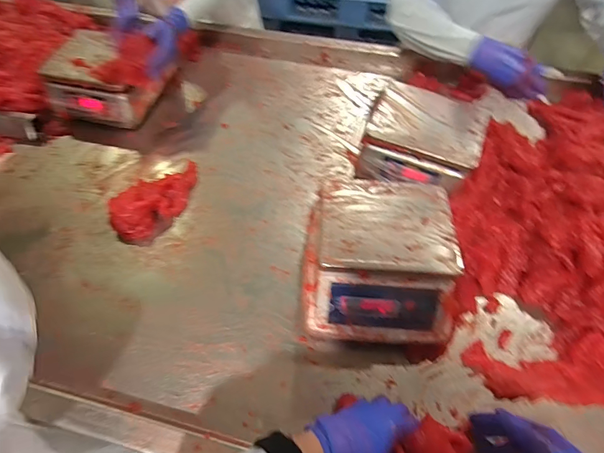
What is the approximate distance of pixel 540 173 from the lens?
771 mm

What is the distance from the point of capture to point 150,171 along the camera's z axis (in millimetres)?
822

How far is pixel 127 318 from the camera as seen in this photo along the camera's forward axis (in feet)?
2.037

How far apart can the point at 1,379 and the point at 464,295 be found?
0.640 meters

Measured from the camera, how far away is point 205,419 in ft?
1.734

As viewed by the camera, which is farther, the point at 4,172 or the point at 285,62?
the point at 285,62

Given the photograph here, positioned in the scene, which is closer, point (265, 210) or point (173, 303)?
point (173, 303)

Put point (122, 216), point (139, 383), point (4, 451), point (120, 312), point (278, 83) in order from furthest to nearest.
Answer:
point (278, 83) > point (122, 216) > point (120, 312) > point (139, 383) > point (4, 451)

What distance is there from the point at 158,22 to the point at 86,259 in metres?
0.547

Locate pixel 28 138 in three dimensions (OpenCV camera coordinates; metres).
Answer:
(-0.653, -0.210, 0.852)

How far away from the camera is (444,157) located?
696 mm

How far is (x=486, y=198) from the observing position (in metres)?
0.722

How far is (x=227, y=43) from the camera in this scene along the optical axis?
1038mm

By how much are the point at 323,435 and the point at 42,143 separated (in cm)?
90.5

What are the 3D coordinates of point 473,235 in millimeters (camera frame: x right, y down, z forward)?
(311, 16, 651)

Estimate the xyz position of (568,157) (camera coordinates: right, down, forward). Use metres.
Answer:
(0.586, -0.152, 0.786)

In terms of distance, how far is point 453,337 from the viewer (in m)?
0.596

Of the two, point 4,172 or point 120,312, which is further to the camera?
point 4,172

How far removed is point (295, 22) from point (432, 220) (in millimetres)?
2080

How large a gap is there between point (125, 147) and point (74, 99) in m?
0.162

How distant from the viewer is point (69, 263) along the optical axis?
0.657 meters

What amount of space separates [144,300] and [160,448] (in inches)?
9.93

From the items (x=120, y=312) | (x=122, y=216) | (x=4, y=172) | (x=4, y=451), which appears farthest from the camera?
(x=4, y=172)
